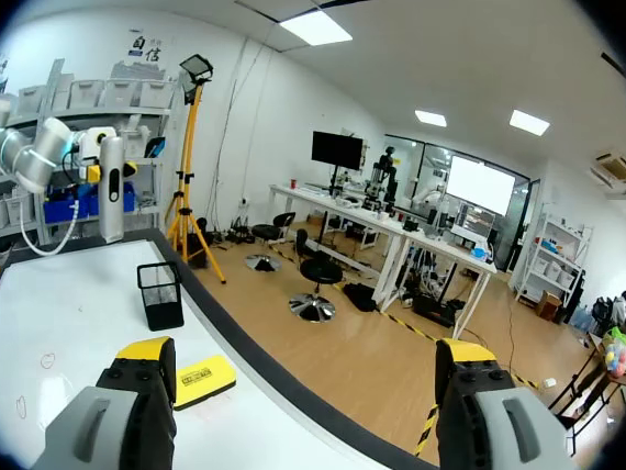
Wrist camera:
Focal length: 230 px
Input: Can you measure the holder located at [159, 291] to the spot at pixel [449, 237] in meters?
Output: 2.1
Input: Can you measure the spot at pixel [208, 273] to the spot at pixel [176, 272] in meters?
Output: 1.8
Input: Can you measure the spot at pixel [364, 53] to the spot at pixel [429, 136] in meters?
Output: 3.4
Input: Can you measure the spot at pixel [165, 208] to the spot at pixel [425, 259] in meters?
Output: 3.0
